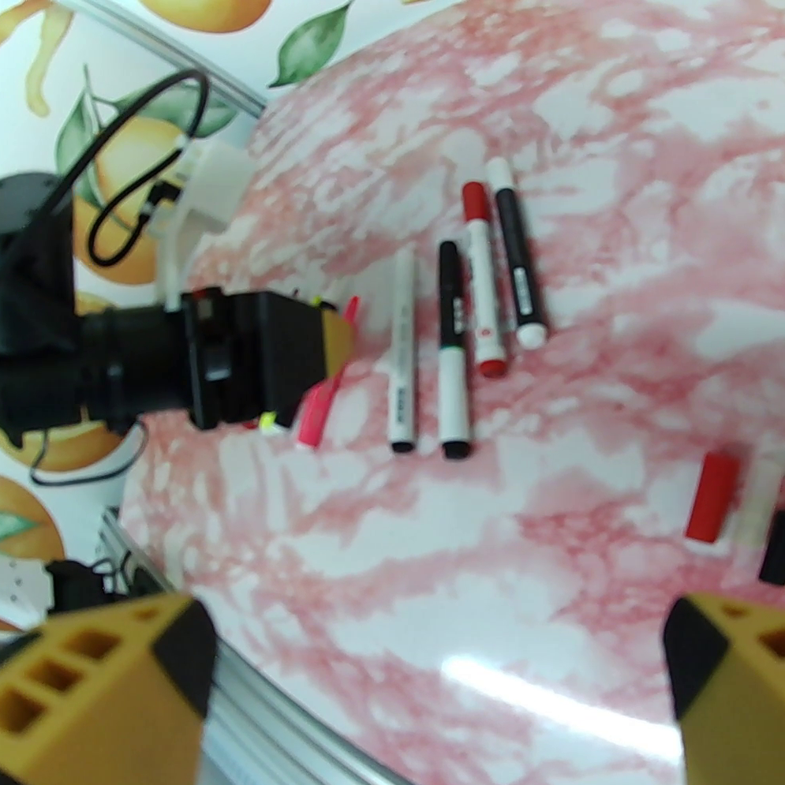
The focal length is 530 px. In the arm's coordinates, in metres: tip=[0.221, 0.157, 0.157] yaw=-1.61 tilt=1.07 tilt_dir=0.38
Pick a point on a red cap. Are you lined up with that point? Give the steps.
Red cap: at (476, 200)
Going straight down, the gripper lands at: (658, 612)
Error right in the image ≈ -0.071 m
Error up in the image ≈ 0.259 m
Image right, in the arm's axes = (cos(yaw), sin(yaw)) = (cos(-1.61), sin(-1.61)) = (-0.039, -0.999)
Image up, in the arm's axes = (-sin(yaw), cos(yaw)) = (0.999, -0.039)
Move = error right * image right + error up * image up = -0.071 * (-0.039, -0.999) + 0.259 * (0.999, -0.039) = (0.262, 0.061) m
Goal = tip + move = (0.221, 0.157) + (0.262, 0.061) = (0.483, 0.218) m
Distance to move = sqrt(0.262^2 + 0.061^2) = 0.269 m
Lined up (within 0.02 m)? 0.269 >= 0.02, so no
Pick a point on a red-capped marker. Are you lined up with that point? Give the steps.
Red-capped marker: at (490, 352)
Going straight down, the gripper lands at: (658, 612)
Error right in the image ≈ -0.071 m
Error up in the image ≈ 0.145 m
Image right, in the arm's axes = (cos(yaw), sin(yaw)) = (cos(-1.61), sin(-1.61)) = (-0.039, -0.999)
Image up, in the arm's axes = (-sin(yaw), cos(yaw)) = (0.999, -0.039)
Move = error right * image right + error up * image up = -0.071 * (-0.039, -0.999) + 0.145 * (0.999, -0.039) = (0.148, 0.065) m
Goal = tip + move = (0.221, 0.157) + (0.148, 0.065) = (0.369, 0.222) m
Distance to move = sqrt(0.148^2 + 0.065^2) = 0.162 m
Lined up (within 0.02 m)? 0.162 >= 0.02, so no
